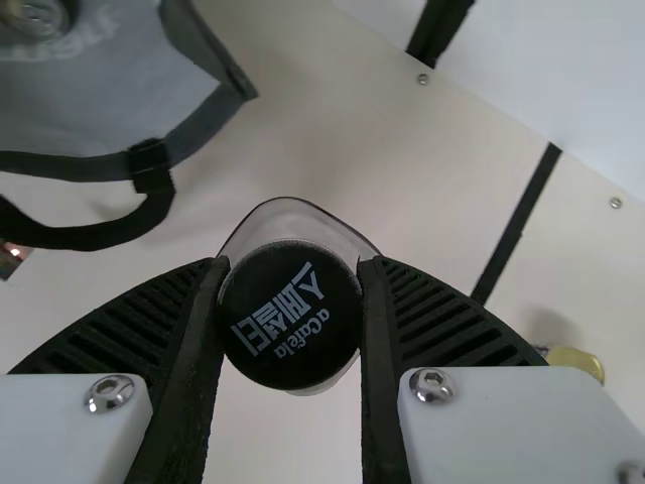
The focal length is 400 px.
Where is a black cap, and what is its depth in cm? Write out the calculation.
Position in the image: (289, 308)
Edges: (288, 241), (288, 389)
Apparent span = 389 − 241 = 148 px
Physical span ≈ 3.7 cm
Distance from the camera = focal length × physical span / apparent span = 400 × 3.7 / 148 = 10.0 cm
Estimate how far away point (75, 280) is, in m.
0.369
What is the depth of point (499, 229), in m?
0.421
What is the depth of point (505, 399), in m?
0.060
